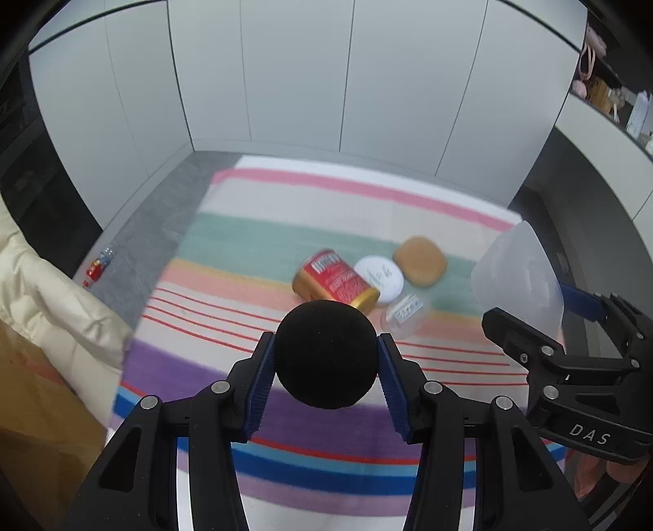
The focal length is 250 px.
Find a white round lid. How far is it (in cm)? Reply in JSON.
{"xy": [378, 275], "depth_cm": 26.0}
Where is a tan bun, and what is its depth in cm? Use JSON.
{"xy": [419, 261], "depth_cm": 27.4}
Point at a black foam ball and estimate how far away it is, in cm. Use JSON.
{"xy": [325, 354], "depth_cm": 10.9}
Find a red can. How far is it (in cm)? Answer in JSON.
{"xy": [336, 282], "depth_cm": 21.0}
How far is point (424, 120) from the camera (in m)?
0.843
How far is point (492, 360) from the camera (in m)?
0.227
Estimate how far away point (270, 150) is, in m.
1.178
